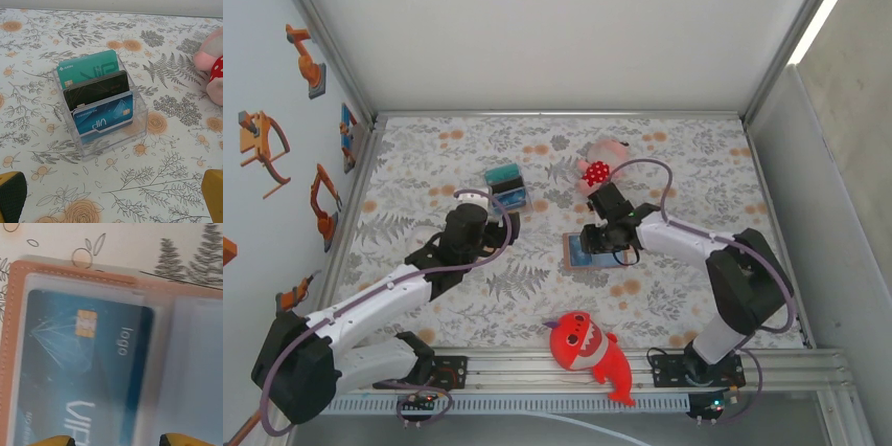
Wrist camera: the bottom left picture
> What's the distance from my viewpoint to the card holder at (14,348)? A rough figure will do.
14 centimeters
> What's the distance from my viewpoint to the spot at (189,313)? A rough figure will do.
11 centimeters
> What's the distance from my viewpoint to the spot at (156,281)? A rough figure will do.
13 centimeters
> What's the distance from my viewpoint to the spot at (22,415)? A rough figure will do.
14 centimeters
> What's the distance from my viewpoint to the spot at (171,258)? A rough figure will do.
12 centimeters
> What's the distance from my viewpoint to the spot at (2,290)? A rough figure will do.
15 centimeters
